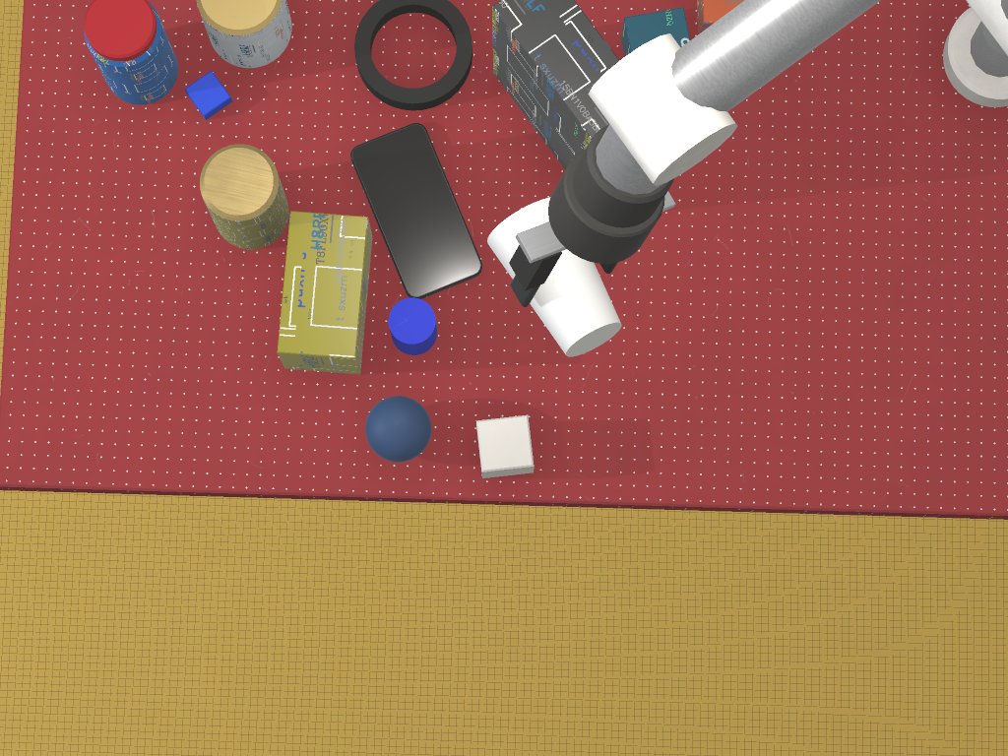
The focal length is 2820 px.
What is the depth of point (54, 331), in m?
2.456
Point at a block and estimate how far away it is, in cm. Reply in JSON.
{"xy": [209, 94], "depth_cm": 247.4}
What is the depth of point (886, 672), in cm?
312.4
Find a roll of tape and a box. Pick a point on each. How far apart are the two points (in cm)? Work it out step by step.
Roll of tape: at (416, 94), depth ~ 246.6 cm
Box: at (325, 292), depth ~ 237.8 cm
Gap across the image ~ 19.1 cm
Depth gap = 246.6 - 237.8 = 8.8 cm
Distance = sqrt(gap across the image**2 + depth gap**2) = sqrt(19.1**2 + 8.8**2) = 21.0 cm
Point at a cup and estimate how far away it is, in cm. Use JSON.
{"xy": [564, 289], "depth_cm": 206.6}
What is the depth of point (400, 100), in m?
2.465
